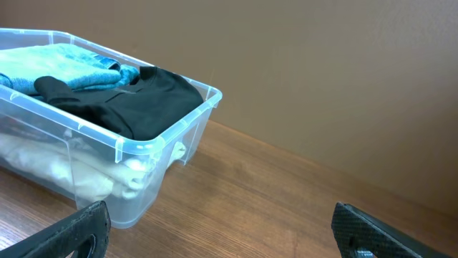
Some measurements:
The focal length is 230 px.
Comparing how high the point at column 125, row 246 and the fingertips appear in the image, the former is lower.
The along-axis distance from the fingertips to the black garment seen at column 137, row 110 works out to 22.1 centimetres.
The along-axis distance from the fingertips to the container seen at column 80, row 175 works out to 14.7 centimetres.
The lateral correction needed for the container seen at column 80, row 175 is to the left.
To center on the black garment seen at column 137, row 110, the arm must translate left.
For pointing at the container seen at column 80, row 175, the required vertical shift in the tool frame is down.
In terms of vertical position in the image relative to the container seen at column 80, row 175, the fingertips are further down.
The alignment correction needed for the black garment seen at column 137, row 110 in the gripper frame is 12.1 centimetres to the left and 3.6 centimetres down.
